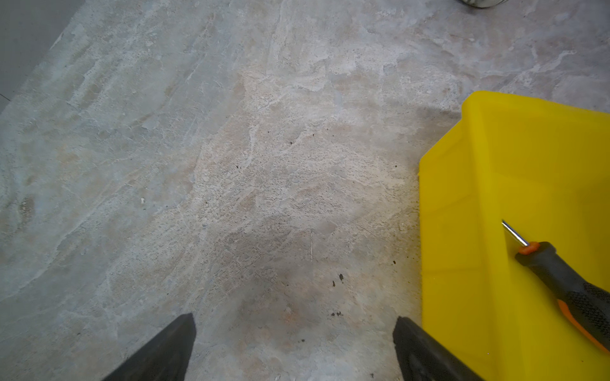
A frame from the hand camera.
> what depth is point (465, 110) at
Around 6.1 in
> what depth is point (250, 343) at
Around 6.0 in
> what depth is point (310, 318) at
Around 6.3 in
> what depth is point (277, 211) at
Around 7.3 in
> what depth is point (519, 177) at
Around 7.9 in
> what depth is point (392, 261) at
Around 7.0 in
